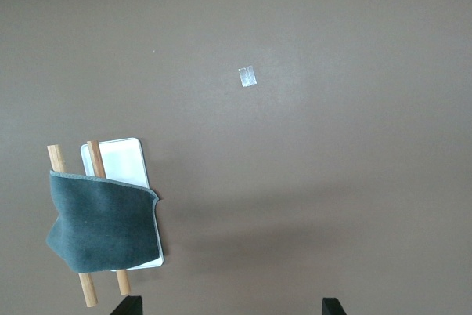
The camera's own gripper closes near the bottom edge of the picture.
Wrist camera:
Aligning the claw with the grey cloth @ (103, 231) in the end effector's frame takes 0.206 meters to the left and 0.024 meters down.
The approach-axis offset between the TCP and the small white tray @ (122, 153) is 0.375 meters.
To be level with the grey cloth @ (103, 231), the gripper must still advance 0.270 meters.
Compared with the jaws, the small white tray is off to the left.
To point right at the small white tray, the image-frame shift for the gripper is up.
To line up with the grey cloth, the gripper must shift left.
